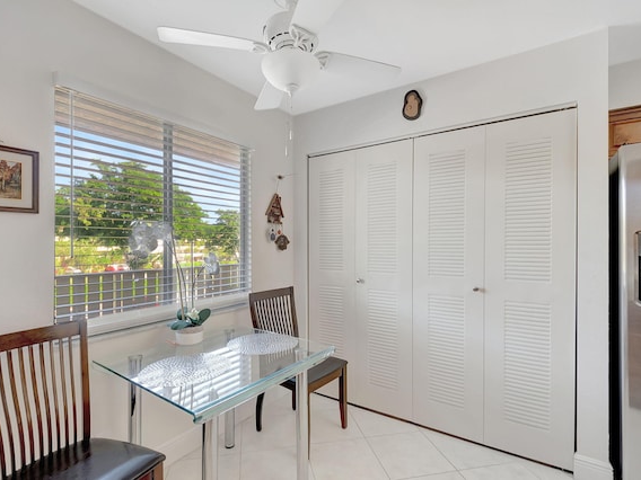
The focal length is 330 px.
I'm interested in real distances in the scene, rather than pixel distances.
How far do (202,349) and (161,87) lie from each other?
153 centimetres

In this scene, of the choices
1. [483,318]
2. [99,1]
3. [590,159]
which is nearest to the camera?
[99,1]

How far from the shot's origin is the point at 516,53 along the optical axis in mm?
2064

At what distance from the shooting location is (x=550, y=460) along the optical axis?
78.3 inches

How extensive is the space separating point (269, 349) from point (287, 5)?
5.37ft

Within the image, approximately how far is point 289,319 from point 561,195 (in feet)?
6.35

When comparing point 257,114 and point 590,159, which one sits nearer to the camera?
point 590,159

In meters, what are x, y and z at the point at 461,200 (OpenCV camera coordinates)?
(0.94, -0.27, 2.26)

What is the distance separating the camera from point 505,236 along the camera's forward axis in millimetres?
2115

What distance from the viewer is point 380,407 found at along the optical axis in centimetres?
259

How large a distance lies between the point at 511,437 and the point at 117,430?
2.27 metres

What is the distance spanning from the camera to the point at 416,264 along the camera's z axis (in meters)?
2.42

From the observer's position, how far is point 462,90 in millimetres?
2251

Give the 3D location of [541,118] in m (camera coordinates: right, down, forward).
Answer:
(1.30, -0.72, 2.02)

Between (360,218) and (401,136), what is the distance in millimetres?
674

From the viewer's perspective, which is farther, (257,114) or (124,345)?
(257,114)

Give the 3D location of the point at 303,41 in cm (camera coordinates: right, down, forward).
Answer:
(-6, -72, 121)

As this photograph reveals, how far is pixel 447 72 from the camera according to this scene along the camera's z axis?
2284 millimetres

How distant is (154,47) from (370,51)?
126cm

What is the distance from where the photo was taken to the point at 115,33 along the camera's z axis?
5.65ft

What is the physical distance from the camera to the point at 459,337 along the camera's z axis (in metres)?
2.28

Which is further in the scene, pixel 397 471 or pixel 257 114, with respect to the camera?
pixel 257 114

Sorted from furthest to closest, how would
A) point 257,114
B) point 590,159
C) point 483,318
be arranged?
point 257,114 > point 483,318 > point 590,159
